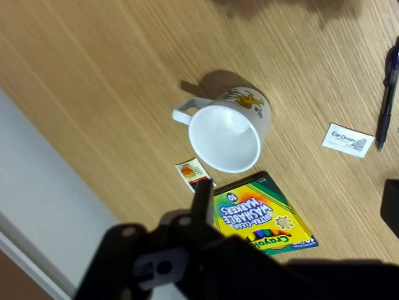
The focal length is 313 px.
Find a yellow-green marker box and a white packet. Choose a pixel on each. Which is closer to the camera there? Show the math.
Yellow-green marker box: pixel (257, 213), depth ≈ 53.5 cm
White packet: pixel (348, 139), depth ≈ 41.2 cm
Depths: 41.2 < 53.5
Closer: white packet
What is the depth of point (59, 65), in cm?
53.6
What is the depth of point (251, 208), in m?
0.532
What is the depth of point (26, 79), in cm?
58.8
